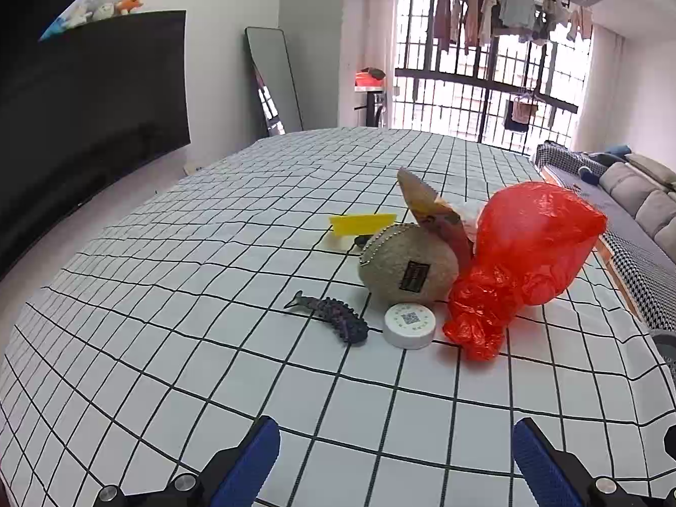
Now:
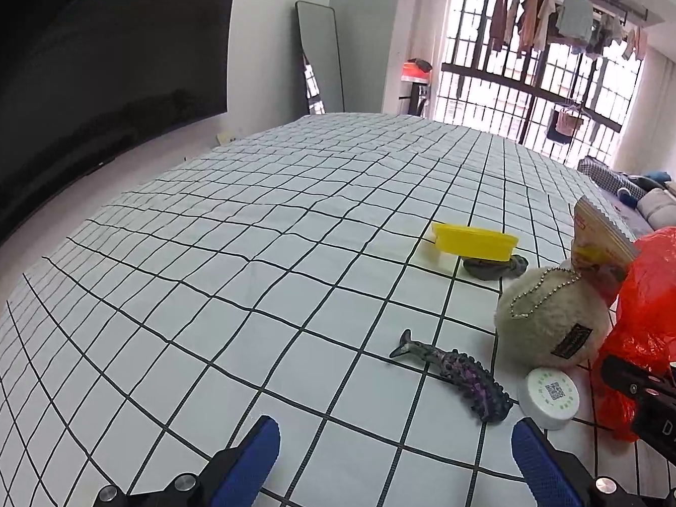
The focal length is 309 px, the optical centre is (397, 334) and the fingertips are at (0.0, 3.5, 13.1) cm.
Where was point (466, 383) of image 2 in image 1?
[333, 318]
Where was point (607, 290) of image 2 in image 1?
[448, 235]
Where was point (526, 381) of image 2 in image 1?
[386, 313]
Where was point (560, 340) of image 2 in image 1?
[401, 276]
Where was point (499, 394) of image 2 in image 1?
[357, 322]
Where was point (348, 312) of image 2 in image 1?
[263, 287]
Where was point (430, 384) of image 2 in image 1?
[312, 324]
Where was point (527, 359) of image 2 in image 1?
[385, 297]
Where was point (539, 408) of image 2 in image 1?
[392, 330]
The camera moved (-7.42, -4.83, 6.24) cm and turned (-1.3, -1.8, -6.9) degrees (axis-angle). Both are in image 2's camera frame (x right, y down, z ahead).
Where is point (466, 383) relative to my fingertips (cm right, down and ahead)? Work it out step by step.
Match in image 1: (333, 318)
Lens distortion: small
With the camera's turn undone = (333, 318) rotated by (1.3, 1.8, 6.9) degrees = (346, 304)
Shift in x = 346 - 466 = -120 px
Pixels from centre = 346 - 397 = -51 px
Depth = (focal length * move right - pixels from centre * move ahead) / shift = (309 * (-7.42) - (-51) * 6.24) / (-120) = (-2292.78 - (-318.24)) / (-120) = -1974.54 / (-120) = 16.5 cm
Right of the camera = (x - centre x) * depth / focal length = (466 - 397) * 16.5 / 309 = 3.7 cm
Down from the camera = (y - centre y) * depth / focal length = (383 - 334) * 16.5 / 309 = 2.6 cm
From the fingertips = (right, down, depth) - fingertips = (3.7, 2.6, 16.5) - (0.0, 3.5, 13.1) = (3.7, -0.9, 3.4) cm
Would closing now pinch that exact spot? no
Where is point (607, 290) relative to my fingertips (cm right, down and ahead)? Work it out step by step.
Match in image 1: (448, 235)
Lens distortion: too large to triangulate
Estimated depth ≈ 15.4 cm
Right of the camera ≈ 12.7 cm
Down from the camera ≈ -2.7 cm
From the fingertips = (right, down, depth) - fingertips = (12.7, -2.7, 15.4) - (0.0, 3.5, 13.1) = (12.7, -6.2, 2.3) cm
Would closing now pinch that exact spot? no
